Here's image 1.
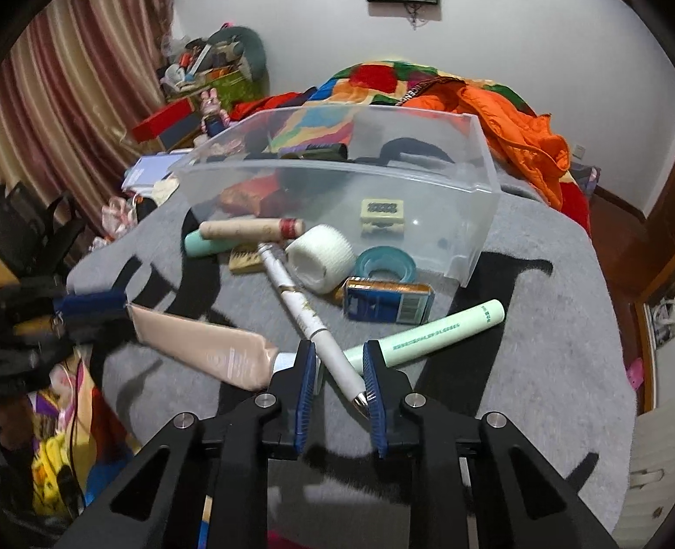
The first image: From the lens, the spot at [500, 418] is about 0.061 metres away.
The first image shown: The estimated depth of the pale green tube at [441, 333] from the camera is 0.136 metres.
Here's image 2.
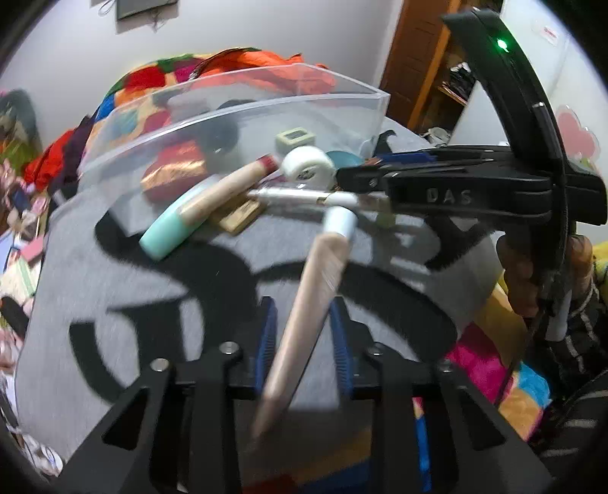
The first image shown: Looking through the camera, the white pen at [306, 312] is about 0.143 metres away.
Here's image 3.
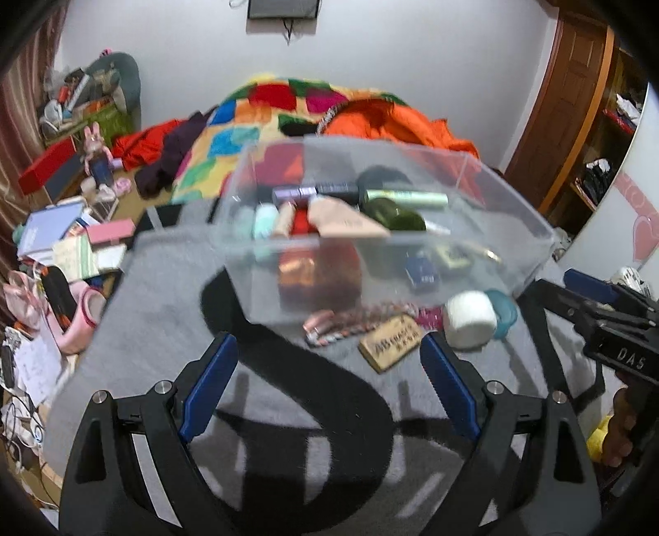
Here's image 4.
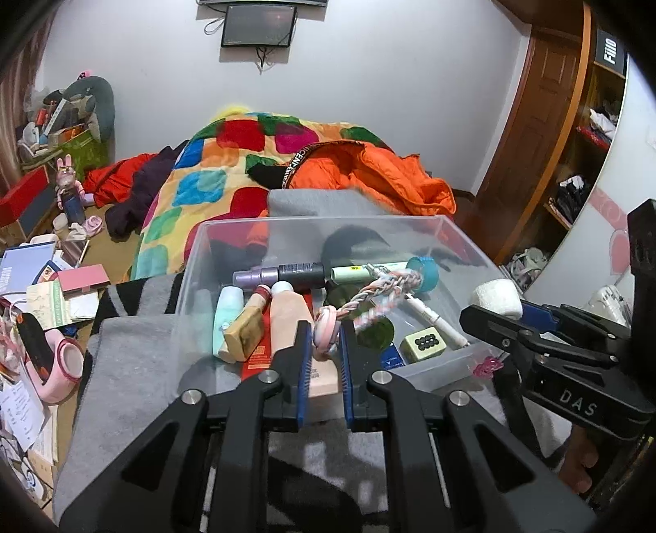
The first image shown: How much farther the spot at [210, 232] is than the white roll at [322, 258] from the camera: 0.034 metres.
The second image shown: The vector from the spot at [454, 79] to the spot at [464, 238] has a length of 1.498 metres.
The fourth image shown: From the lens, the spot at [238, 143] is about 0.633 metres away.
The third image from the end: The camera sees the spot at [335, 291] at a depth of 0.124 metres.
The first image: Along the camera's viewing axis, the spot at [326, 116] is 0.265 metres out.
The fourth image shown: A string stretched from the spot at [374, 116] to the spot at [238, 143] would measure 1.260 metres.
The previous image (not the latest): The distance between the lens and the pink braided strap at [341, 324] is 0.159 metres.
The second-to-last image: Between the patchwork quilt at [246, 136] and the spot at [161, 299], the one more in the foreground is the spot at [161, 299].
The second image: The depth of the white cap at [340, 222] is 0.137 metres.
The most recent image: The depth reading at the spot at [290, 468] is 0.122 metres.
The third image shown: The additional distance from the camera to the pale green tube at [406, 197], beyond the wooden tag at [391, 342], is 0.120 metres.
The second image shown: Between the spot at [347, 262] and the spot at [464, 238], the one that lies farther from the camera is the spot at [464, 238].
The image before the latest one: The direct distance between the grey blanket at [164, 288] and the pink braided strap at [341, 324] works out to 0.140 metres.
